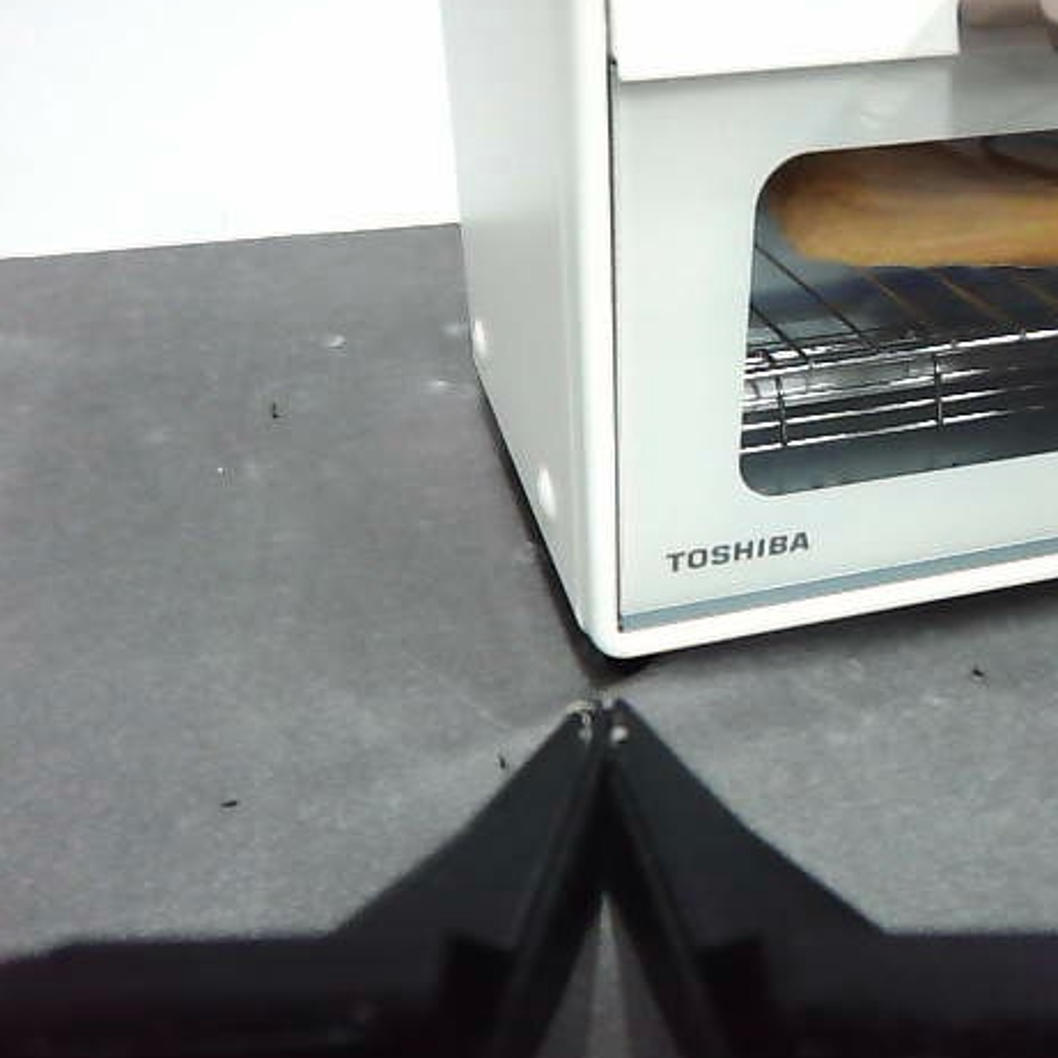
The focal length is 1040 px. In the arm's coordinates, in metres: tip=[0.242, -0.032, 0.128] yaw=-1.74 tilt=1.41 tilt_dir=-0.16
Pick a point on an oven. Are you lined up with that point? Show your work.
Oven: at (673, 363)
Going straight down, the gripper lands: below the picture
Error right in the picture ≈ 0.015 m
Error up in the picture ≈ 0.137 m
Picture right, in the arm's axes = (cos(yaw), sin(yaw)) = (cos(-1.74), sin(-1.74)) = (-0.168, -0.986)
Picture up, in the arm's axes = (-sin(yaw), cos(yaw)) = (0.986, -0.168)
Move = error right × picture right + error up × picture up = 0.015 × (-0.168, -0.986) + 0.137 × (0.986, -0.168) = (0.133, -0.038) m
Target = tip + move = (0.242, -0.032) + (0.133, -0.038) = (0.375, -0.070) m
Length of the move = √(0.133² + (-0.038)²) = 0.138 m
Lined up (within 0.02 m)? 0.138 ≥ 0.02, so no
